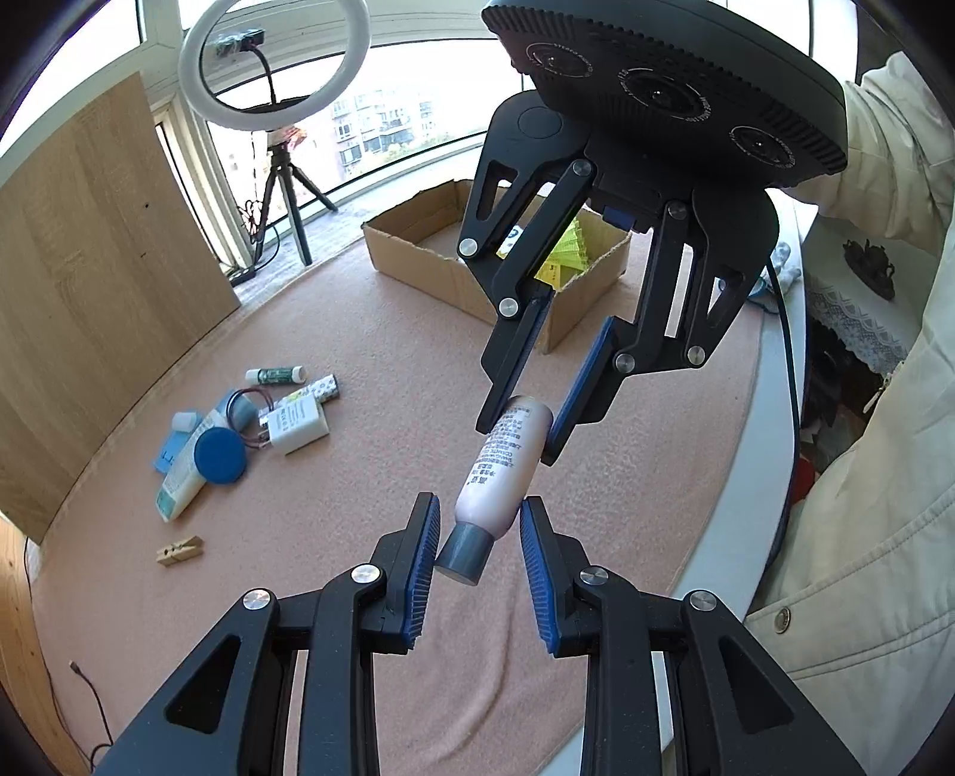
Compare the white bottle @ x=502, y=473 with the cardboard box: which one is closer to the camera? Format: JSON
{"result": "white bottle"}
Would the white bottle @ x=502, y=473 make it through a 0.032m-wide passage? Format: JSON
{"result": true}
